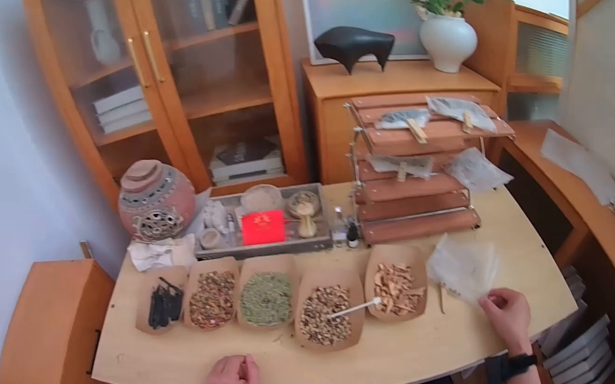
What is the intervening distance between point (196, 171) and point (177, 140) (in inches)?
5.39

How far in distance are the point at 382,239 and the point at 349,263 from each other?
8.8cm

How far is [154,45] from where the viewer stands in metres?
0.61

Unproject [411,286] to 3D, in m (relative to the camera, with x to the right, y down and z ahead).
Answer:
(0.204, 0.184, 0.517)

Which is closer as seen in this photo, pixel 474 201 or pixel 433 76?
pixel 474 201

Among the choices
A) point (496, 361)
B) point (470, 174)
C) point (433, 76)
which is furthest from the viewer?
point (433, 76)

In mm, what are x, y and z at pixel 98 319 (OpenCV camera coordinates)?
(-643, 398, 654)

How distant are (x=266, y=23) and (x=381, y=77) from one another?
413 mm

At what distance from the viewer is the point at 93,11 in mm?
610

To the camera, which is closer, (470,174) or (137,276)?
(470,174)

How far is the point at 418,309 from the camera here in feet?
1.56

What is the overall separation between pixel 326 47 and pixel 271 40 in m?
0.21

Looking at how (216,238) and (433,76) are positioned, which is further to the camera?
(433,76)

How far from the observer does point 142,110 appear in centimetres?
75.9

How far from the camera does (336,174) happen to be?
938 millimetres

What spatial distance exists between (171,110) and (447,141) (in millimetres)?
747

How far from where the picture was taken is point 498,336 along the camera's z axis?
1.293 feet

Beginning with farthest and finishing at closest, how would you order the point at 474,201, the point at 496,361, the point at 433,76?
the point at 433,76, the point at 474,201, the point at 496,361

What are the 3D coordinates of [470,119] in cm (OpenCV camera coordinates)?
(28.8, -12.8, 43.8)

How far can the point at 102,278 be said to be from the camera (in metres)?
0.75

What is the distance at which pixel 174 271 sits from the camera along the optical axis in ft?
1.89

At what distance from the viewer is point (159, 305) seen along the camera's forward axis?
529 mm

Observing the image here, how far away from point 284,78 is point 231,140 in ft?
1.38
